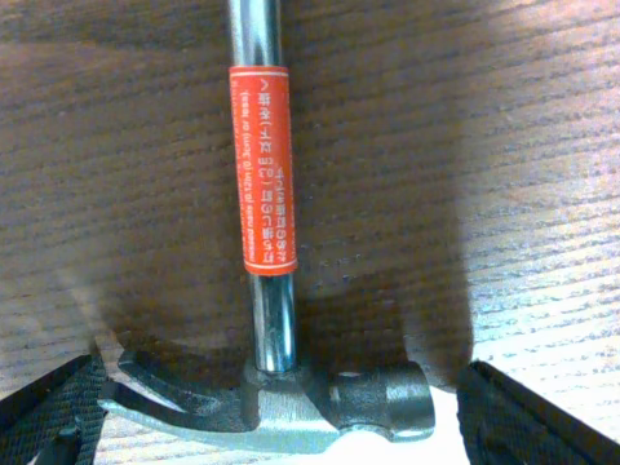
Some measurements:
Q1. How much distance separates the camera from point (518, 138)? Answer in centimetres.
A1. 8.5

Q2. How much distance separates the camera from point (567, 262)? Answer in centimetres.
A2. 9.3

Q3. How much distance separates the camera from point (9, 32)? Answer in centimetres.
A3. 7.3

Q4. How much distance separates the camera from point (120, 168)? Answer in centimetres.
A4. 8.2

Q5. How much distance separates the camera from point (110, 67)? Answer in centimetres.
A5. 7.6

